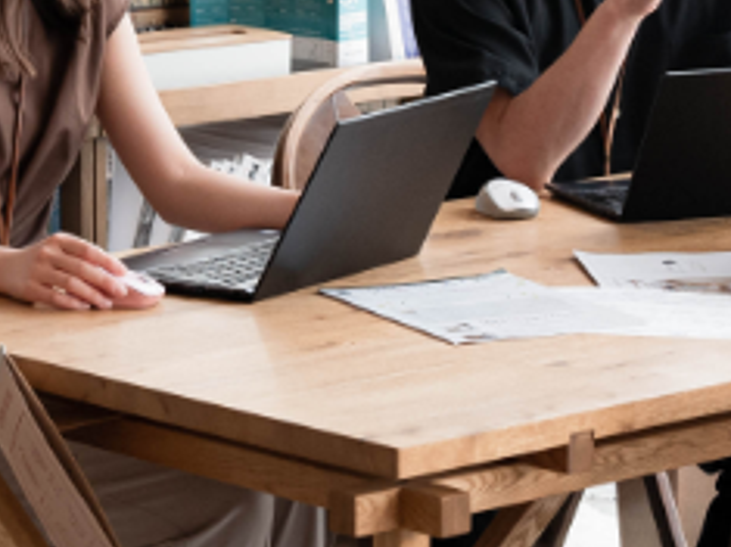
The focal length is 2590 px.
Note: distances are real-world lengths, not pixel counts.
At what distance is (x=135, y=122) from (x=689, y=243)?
0.68 m

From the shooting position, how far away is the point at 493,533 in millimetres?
2537

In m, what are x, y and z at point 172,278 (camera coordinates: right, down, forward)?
(-0.19, 0.00, 2.55)

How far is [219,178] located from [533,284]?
535 millimetres

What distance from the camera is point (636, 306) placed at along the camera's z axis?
2.46 m

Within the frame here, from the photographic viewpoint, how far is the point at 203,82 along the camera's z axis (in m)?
3.65

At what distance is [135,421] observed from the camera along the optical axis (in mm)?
2244

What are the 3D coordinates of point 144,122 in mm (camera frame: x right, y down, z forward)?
(-253, -174, 3029)

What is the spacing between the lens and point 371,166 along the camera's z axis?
8.06 ft

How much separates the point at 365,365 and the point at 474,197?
803 mm

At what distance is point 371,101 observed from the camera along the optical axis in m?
3.48

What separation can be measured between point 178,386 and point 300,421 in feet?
0.48

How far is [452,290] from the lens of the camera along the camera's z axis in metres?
2.53

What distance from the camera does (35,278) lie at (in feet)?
8.08

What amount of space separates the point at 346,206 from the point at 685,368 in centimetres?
42

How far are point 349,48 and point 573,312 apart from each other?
1409 millimetres

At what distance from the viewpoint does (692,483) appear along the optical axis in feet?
12.8

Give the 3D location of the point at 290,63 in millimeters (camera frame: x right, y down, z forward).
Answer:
(-108, -305, 3787)

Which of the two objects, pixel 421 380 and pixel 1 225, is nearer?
pixel 421 380
